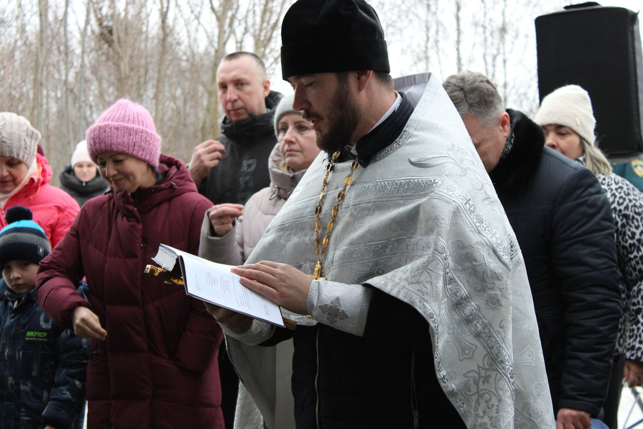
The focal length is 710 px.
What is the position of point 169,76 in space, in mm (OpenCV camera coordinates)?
(-4157, -3781, 19344)

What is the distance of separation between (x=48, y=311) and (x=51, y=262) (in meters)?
0.29

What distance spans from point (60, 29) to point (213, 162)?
10488mm

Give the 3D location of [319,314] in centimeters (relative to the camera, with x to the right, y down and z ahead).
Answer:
(0, 29, 203)

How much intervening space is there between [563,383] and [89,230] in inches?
89.9

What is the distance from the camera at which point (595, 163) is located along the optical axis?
392 centimetres

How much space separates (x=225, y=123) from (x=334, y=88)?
8.36ft

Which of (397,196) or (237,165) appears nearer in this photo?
(397,196)

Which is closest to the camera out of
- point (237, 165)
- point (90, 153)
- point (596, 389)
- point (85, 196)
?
point (596, 389)

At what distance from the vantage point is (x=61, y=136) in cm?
2248

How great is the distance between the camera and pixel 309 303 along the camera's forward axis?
2047 mm

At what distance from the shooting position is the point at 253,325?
2.36 metres

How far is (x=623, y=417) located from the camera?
6266 mm

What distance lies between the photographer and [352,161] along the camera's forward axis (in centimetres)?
239

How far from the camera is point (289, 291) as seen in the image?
2059 mm

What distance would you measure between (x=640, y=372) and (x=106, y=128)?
283cm

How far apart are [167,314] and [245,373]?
76 cm

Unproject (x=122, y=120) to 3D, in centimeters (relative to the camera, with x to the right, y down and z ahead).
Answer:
(-97, -46, 345)

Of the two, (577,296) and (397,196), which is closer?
(397,196)

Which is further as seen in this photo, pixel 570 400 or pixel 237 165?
pixel 237 165

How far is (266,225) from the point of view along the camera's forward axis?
371 cm

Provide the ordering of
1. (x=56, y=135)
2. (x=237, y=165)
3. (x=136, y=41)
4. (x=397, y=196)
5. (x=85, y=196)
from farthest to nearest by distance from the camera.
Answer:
(x=56, y=135) > (x=136, y=41) > (x=85, y=196) > (x=237, y=165) > (x=397, y=196)

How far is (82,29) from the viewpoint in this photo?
46.6 feet
